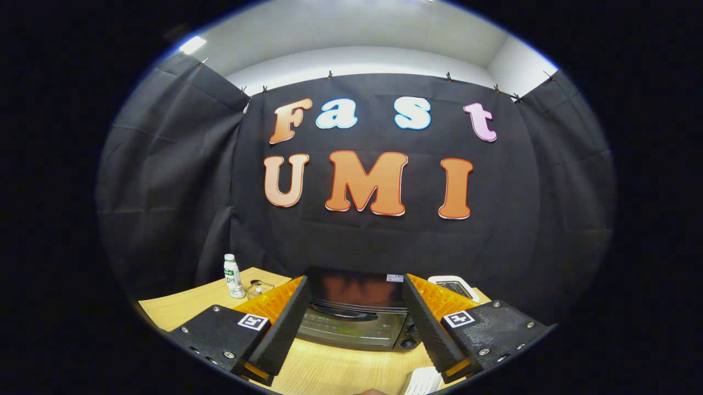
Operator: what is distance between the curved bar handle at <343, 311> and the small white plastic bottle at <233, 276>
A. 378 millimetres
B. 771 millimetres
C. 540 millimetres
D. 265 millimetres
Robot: A
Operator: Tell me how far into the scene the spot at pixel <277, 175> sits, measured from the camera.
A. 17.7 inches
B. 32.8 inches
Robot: B
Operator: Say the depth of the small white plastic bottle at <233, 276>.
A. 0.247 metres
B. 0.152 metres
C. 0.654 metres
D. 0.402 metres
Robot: D
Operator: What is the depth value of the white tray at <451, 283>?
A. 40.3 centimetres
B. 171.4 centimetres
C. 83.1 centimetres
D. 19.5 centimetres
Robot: A
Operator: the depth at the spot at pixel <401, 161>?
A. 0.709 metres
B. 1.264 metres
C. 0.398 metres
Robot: A
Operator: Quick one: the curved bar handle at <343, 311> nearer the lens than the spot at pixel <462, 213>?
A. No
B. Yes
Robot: B
